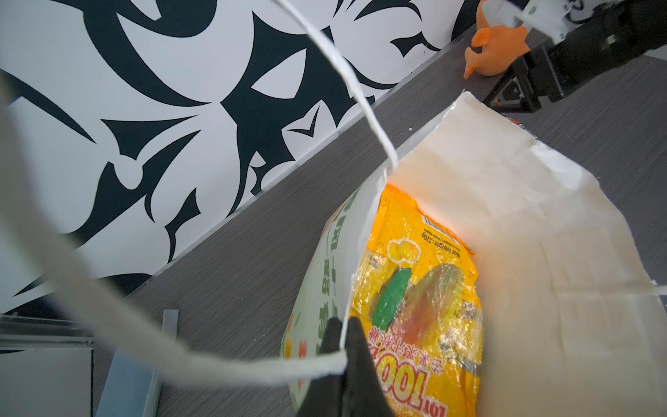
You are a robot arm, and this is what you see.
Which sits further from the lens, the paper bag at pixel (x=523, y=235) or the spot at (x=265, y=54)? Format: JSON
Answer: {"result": "spot at (x=265, y=54)"}
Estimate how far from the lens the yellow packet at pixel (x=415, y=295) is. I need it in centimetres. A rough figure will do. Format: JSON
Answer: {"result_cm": 21}
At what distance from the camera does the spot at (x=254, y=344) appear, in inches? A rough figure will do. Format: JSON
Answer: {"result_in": 14}
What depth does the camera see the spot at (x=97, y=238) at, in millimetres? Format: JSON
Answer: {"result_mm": 395}
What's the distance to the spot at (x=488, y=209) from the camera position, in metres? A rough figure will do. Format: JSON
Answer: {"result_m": 0.23}
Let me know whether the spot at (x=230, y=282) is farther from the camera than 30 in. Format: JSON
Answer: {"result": false}
